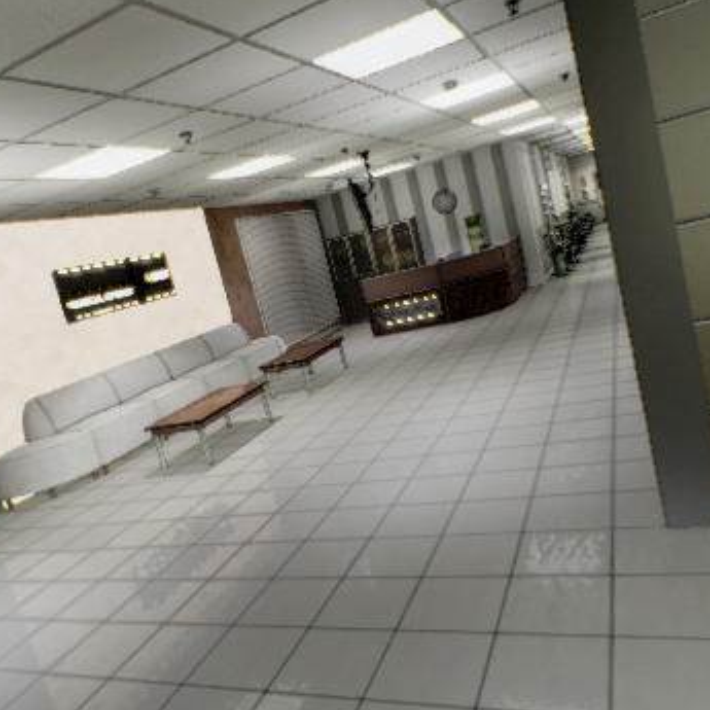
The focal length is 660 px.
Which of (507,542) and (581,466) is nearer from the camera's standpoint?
(507,542)

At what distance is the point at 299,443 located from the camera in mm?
7153

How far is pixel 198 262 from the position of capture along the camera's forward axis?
38.4ft

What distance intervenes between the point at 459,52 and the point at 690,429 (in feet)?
12.6

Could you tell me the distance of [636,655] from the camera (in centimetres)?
283

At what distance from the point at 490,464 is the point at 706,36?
3.19 metres

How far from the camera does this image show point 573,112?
1282 cm

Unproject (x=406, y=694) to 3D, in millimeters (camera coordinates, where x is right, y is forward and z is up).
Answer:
(209, 2880, -1463)

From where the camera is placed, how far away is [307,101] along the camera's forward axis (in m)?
6.03

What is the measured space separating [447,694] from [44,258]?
776cm

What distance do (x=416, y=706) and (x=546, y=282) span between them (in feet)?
44.4

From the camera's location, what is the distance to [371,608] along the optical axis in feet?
11.8

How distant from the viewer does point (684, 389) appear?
3.55 metres

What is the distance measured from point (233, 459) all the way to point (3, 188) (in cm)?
358

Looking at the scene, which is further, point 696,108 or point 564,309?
point 564,309

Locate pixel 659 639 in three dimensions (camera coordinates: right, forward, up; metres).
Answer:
(1.27, 2.89, -1.19)

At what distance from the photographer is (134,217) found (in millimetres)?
10299

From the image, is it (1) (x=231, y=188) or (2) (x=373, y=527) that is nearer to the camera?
(2) (x=373, y=527)

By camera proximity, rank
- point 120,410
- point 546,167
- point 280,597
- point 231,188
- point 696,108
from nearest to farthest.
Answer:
point 696,108 → point 280,597 → point 120,410 → point 231,188 → point 546,167

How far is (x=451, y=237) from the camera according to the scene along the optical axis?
1582cm

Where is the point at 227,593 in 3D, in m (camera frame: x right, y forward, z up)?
(-0.82, 4.14, -1.51)

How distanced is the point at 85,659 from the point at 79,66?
11.2ft

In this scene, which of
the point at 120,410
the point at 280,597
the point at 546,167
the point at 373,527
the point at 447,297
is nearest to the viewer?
the point at 280,597
